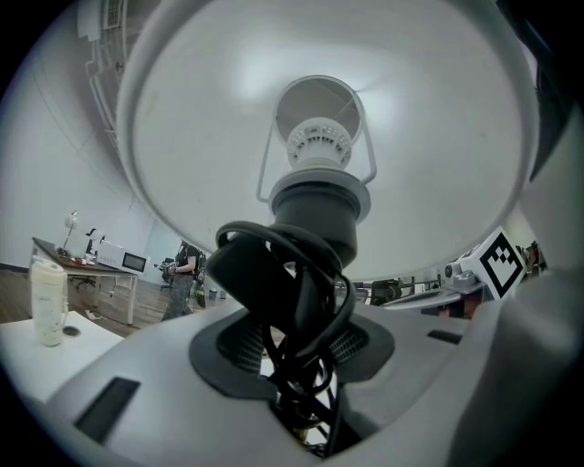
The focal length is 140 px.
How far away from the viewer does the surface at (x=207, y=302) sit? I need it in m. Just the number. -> 3.38
